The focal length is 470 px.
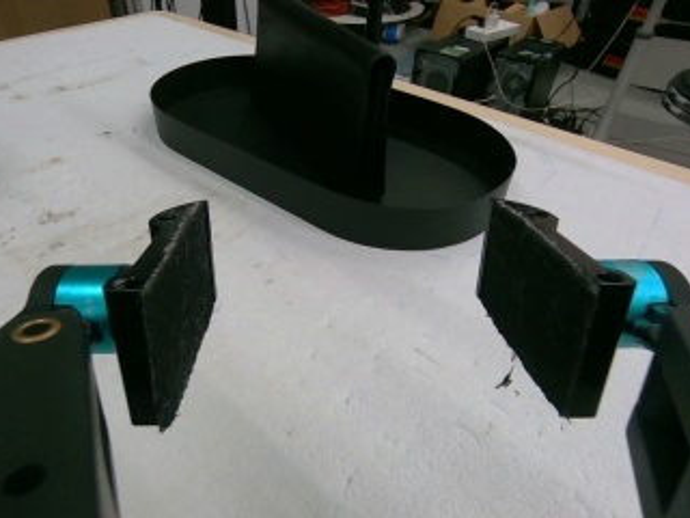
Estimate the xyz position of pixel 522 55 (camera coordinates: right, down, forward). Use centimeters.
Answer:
(59.5, -68.5, 161.6)

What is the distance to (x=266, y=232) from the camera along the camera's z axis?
279 mm

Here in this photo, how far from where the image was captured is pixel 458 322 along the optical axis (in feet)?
0.771

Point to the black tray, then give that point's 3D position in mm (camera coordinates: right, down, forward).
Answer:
(328, 203), at (-10, -32, 270)

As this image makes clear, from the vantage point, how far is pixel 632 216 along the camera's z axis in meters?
0.321

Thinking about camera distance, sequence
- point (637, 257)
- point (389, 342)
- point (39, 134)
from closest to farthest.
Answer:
point (389, 342), point (637, 257), point (39, 134)

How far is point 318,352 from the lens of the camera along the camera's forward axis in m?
0.214

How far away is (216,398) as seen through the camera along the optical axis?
192 mm

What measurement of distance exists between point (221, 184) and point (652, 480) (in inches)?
11.40

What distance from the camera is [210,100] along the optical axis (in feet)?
1.378

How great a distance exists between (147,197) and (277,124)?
0.132 meters

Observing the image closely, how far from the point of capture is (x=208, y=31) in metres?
0.601

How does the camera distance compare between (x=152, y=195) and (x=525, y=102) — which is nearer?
(x=152, y=195)

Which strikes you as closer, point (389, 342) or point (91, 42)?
point (389, 342)

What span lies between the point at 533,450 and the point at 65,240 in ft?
0.856

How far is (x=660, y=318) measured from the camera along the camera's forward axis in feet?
0.257

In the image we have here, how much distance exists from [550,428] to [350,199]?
145mm

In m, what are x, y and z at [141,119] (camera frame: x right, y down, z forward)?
(-0.174, -0.119, 0.387)
